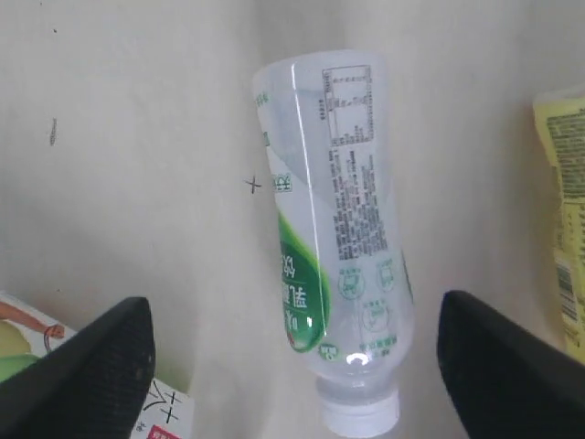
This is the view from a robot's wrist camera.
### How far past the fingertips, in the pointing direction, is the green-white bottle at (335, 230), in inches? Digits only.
2.8

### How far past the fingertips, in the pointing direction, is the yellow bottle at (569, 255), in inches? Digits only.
4.6

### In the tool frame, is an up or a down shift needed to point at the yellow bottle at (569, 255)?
down

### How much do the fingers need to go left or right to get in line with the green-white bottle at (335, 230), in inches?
0.7 to the right

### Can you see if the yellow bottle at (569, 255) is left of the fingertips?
No

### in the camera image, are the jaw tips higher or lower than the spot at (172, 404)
Higher

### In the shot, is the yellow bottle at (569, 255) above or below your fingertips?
Above

